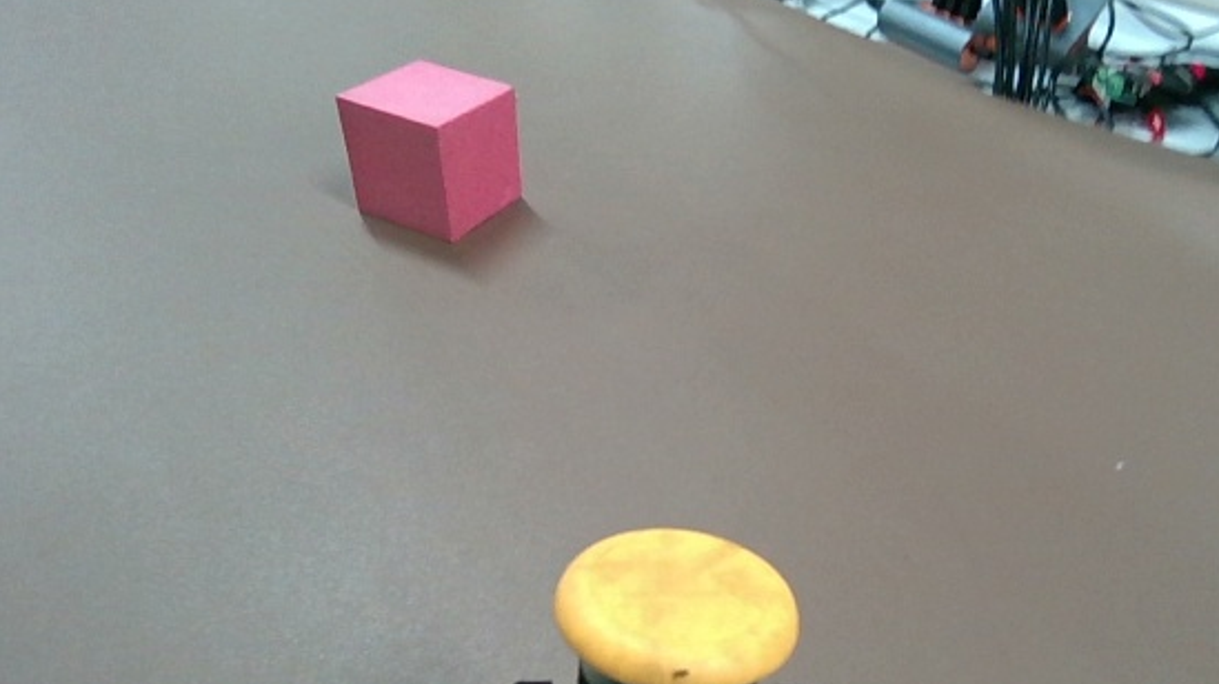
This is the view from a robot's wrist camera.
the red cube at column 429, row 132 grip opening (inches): 3.2
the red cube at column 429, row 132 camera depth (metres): 0.383
